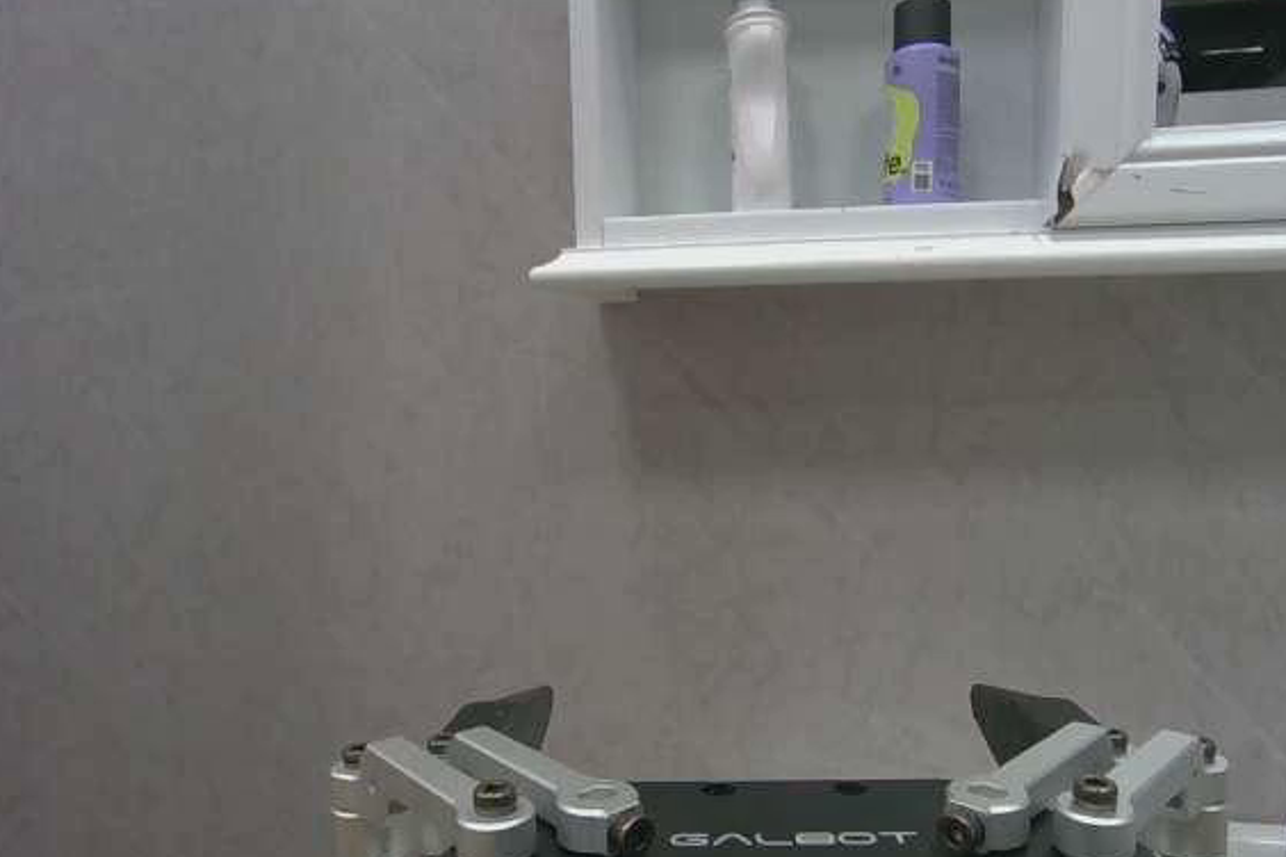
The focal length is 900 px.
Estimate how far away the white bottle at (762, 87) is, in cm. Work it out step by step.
Actual size ≈ 3.6 cm
Edges: (727, 89), (786, 87)
Apparent size = √((786 − 727)² + (89 − 87)²) = 59 px
Depth = focal length × actual size / apparent size = 900 × 3.6 / 59 = 54.9 cm
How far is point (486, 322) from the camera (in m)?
0.647
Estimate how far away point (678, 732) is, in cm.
66.6
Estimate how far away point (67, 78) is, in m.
0.677
